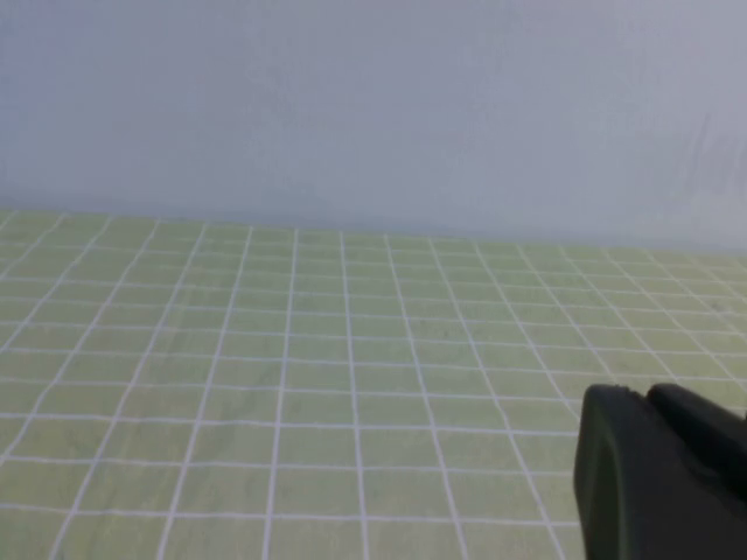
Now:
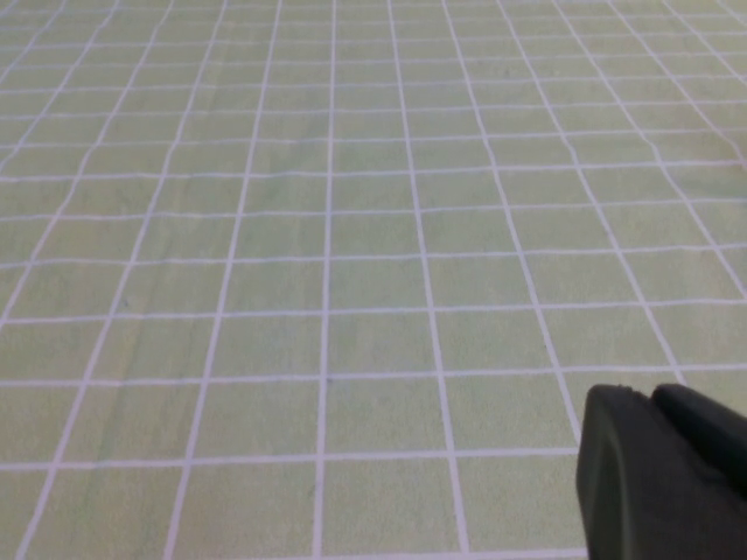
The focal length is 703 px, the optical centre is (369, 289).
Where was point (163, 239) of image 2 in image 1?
[107, 488]
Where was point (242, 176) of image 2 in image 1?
[192, 423]
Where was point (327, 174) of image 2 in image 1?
[275, 424]
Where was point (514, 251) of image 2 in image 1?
[449, 517]
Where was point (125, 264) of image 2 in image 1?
[65, 514]
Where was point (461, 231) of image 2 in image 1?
[400, 492]
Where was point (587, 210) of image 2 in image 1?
[518, 477]
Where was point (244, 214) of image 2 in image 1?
[191, 463]
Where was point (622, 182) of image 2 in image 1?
[549, 450]
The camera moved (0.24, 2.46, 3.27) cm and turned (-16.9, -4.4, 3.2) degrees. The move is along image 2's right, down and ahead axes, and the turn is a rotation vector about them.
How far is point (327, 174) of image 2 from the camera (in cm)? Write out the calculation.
Same point in image 1: (275, 424)
Lens distortion: small
With the camera's turn undone = (275, 424) rotated by (16.9, 4.4, -3.2) degrees = (332, 218)
Shift in y = 218 - 174 = 44 px
Pixels from centre = 218 - 289 = -71 px
Depth = (focal length * move down - pixels from centre * move ahead) / shift = (703 * 2.46 - (-71) * 3.27) / 44 = (1729.38 - (-232.17)) / 44 = 1961.55 / 44 = 44.6 cm
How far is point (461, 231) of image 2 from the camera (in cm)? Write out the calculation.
Same point in image 1: (400, 492)
Lens distortion: small
With the camera's turn undone = (400, 492) rotated by (16.9, 4.4, -3.2) degrees = (458, 276)
Shift in y = 276 - 231 = 45 px
Pixels from centre = 276 - 289 = -13 px
Depth = (focal length * move down - pixels from centre * move ahead) / shift = (703 * 2.46 - (-13) * 3.27) / 45 = (1729.38 - (-42.51)) / 45 = 1771.89 / 45 = 39.4 cm
